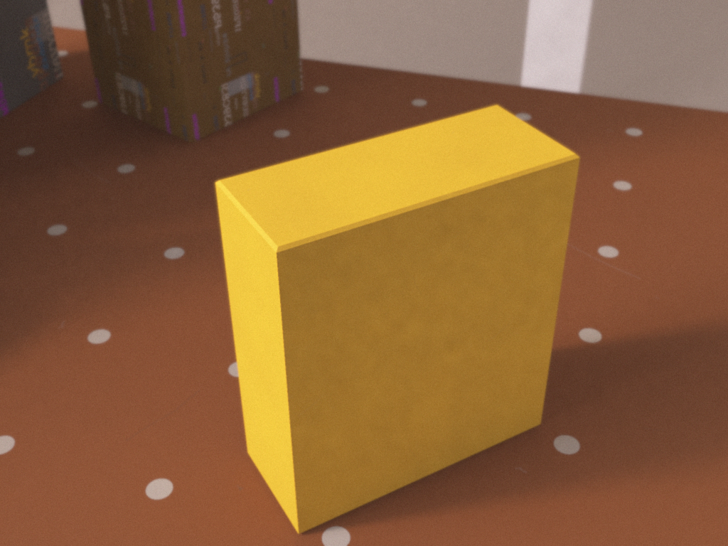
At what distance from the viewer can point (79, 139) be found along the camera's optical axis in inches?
16.92

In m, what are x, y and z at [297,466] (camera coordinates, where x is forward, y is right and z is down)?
(0.227, -0.017, 0.049)

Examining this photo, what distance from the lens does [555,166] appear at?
21.8 cm

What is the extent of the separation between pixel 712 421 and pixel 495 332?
0.085 m

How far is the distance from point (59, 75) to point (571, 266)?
0.299 meters

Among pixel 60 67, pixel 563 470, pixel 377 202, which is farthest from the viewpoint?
pixel 60 67

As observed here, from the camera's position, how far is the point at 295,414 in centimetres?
21.6

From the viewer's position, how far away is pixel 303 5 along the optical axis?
2786 mm

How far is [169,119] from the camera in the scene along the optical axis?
0.427 metres

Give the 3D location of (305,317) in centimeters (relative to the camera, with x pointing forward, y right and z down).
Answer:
(20.2, -1.3, 1.0)

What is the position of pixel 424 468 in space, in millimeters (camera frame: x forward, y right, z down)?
(255, 17, 55)

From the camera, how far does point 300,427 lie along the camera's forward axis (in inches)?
8.65

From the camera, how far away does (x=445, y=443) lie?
0.833 ft

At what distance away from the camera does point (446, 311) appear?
0.225 meters

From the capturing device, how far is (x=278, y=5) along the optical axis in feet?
1.427

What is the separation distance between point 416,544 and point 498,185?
9.8 cm

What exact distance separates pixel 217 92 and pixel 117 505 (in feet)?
0.755

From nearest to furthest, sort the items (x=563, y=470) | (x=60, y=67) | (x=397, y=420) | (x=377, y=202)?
(x=377, y=202) → (x=397, y=420) → (x=563, y=470) → (x=60, y=67)

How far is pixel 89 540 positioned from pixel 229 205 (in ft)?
0.337

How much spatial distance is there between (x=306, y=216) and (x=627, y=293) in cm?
17.0

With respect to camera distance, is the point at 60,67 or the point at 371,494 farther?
the point at 60,67

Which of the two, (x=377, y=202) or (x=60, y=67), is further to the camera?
(x=60, y=67)

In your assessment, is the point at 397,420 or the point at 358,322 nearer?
the point at 358,322
